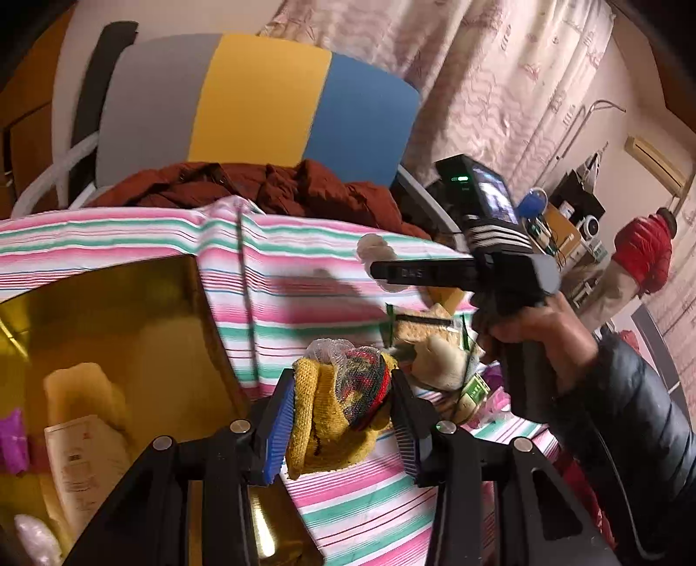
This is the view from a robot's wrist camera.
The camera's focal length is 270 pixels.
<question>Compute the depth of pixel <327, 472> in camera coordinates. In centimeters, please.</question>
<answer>around 19.2 centimeters</answer>
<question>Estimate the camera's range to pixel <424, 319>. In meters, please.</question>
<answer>around 0.321 meters</answer>
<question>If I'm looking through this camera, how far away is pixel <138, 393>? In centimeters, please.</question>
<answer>around 17.0 centimeters</answer>
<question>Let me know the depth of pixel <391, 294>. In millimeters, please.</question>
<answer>around 383 millimeters</answer>
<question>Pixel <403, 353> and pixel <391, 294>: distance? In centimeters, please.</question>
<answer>around 9.9 centimeters</answer>
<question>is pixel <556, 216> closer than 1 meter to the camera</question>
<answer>nope</answer>
